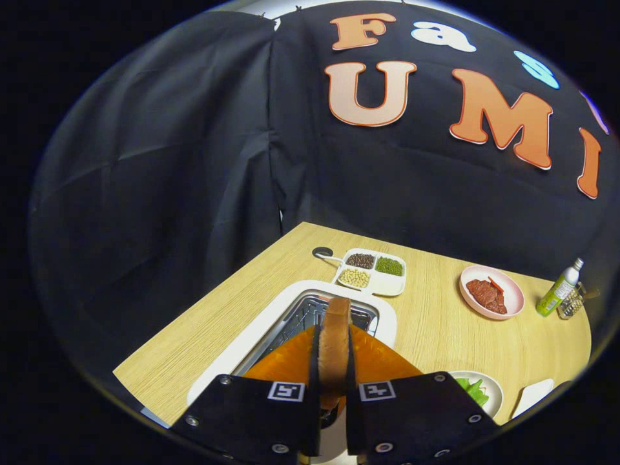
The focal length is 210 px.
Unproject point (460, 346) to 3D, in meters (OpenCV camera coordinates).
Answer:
(0.271, 0.241, 0.259)

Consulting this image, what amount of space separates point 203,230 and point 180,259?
0.14 m

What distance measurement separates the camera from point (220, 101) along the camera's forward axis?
0.56 m

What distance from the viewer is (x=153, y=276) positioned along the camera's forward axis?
21.79 inches

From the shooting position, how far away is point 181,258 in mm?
645

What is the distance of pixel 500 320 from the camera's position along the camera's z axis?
0.29m

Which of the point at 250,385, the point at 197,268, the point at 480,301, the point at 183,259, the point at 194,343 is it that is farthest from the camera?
the point at 197,268

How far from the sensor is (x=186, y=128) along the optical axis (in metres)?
0.51

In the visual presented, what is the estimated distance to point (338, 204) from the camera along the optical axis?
0.87 meters

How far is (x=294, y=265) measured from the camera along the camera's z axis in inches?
20.51

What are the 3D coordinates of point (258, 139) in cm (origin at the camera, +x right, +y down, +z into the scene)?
(-21.5, -42.8, 76.4)

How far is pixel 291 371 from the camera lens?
0.263ft

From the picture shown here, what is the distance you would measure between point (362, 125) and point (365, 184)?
0.26 meters

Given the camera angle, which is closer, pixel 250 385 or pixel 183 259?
pixel 250 385

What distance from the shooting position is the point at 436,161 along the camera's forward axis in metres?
0.55

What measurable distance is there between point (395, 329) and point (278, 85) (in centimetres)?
100.7

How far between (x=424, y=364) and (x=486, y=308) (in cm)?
22.2

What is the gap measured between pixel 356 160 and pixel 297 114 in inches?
14.03

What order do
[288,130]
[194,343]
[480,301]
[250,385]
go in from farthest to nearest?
[288,130]
[480,301]
[194,343]
[250,385]

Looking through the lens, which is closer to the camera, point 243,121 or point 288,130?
point 243,121

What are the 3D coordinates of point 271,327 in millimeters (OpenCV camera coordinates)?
(-36, 95, 168)

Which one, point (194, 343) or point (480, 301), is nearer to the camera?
point (194, 343)

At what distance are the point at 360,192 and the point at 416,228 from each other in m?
0.27
